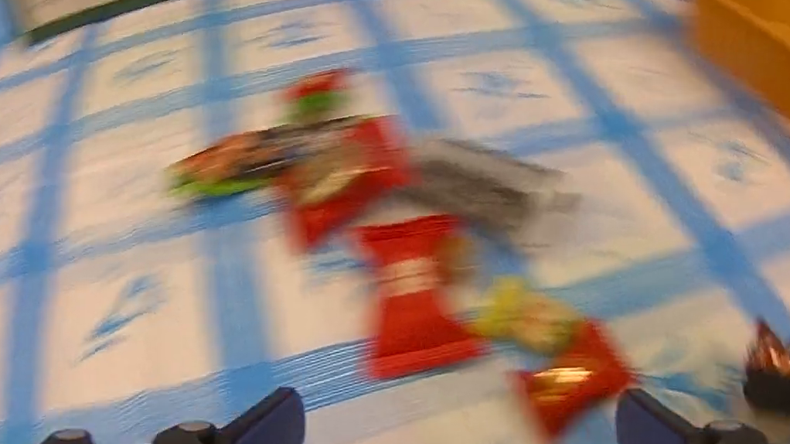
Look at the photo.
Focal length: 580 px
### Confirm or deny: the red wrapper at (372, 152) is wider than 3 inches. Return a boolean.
false

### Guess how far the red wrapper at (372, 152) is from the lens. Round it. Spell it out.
ten inches

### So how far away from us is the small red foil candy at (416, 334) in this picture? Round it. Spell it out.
nine inches

